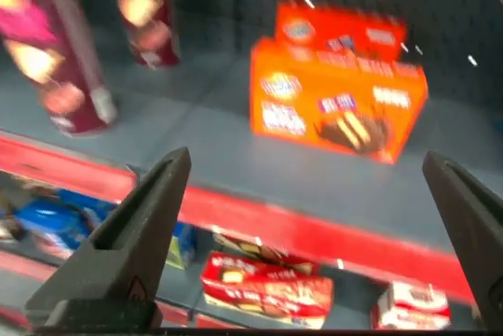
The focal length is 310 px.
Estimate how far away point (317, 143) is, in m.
0.372
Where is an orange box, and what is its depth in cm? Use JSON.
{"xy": [337, 102], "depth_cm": 32.7}
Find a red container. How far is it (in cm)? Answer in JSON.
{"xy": [41, 26], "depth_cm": 25.9}
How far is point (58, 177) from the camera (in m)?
0.343
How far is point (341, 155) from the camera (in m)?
0.370
